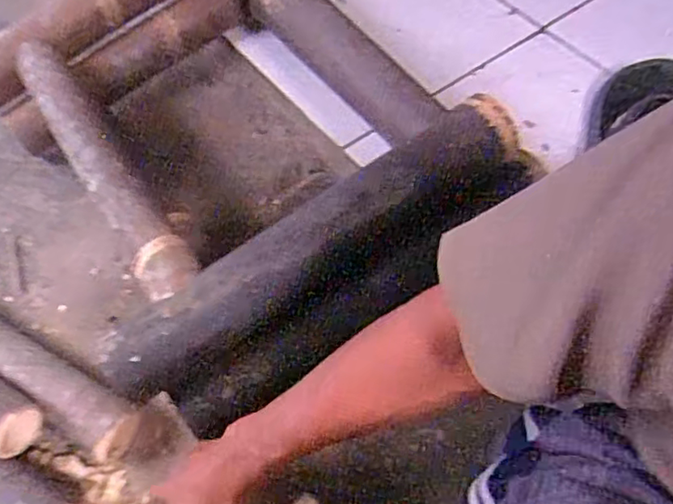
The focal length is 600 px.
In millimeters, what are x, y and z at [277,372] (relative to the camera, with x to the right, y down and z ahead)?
(-66, 133, 646)

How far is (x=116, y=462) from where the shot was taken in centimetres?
65.5

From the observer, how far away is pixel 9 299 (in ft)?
2.499

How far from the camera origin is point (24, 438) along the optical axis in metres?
0.587

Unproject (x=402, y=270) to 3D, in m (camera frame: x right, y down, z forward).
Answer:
(0.068, 0.021, 0.666)

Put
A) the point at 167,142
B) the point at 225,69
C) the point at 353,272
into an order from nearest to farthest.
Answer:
the point at 353,272
the point at 167,142
the point at 225,69

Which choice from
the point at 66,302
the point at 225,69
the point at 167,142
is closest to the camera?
the point at 66,302

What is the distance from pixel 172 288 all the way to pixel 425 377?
0.957ft

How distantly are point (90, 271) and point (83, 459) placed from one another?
259 mm

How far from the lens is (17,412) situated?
0.580 metres

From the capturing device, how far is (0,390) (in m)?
0.602

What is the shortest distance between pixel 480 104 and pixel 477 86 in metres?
0.298

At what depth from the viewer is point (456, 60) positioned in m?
1.106

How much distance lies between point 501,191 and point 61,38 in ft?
2.047

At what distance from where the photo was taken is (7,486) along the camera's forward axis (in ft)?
1.836

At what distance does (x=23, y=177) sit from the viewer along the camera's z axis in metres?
0.858

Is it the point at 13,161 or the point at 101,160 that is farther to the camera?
the point at 13,161

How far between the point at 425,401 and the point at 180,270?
31.5cm

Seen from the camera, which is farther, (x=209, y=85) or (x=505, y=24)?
(x=505, y=24)

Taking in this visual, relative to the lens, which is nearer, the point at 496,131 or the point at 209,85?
the point at 496,131

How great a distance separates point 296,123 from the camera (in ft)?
3.003

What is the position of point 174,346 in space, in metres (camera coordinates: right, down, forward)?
(-0.165, 0.097, 0.584)

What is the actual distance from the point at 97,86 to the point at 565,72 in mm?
706
